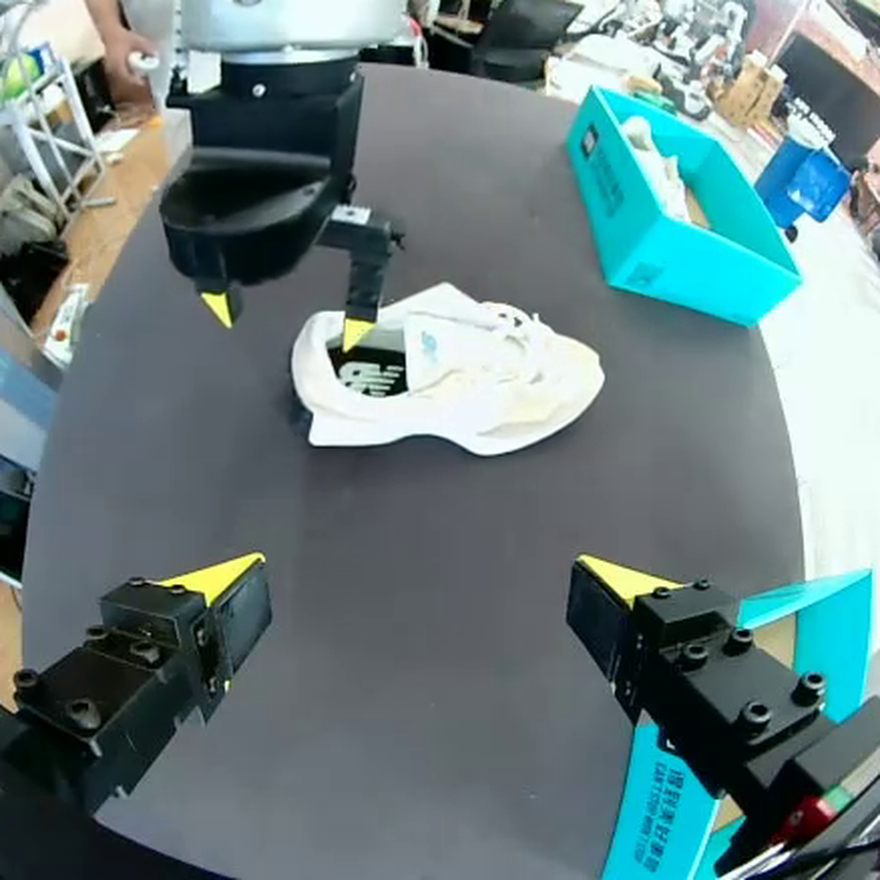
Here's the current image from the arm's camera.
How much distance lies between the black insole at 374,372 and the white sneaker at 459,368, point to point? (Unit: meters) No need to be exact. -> Roughly 0.08 meters in a straight line.
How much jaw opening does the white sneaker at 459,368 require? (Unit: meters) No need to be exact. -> About 0.12 meters.
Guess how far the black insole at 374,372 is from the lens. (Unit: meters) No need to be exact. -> The black insole at 374,372 sits about 0.36 meters away.
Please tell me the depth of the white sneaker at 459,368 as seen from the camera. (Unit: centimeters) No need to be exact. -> It's about 31 centimeters away.
